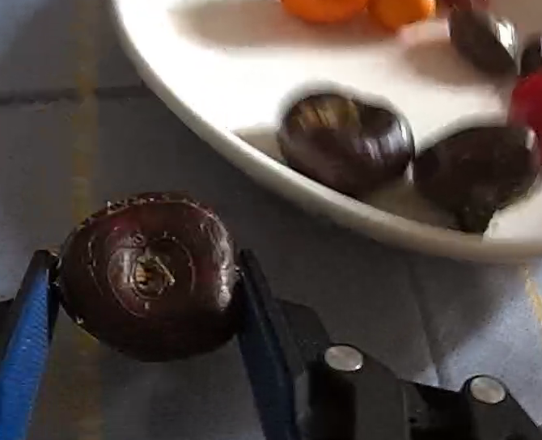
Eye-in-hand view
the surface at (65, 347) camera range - 13 centimeters.
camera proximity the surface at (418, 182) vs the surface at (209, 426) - The surface at (209, 426).
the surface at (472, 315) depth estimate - 16 centimeters.
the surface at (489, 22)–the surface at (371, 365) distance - 19 centimeters.
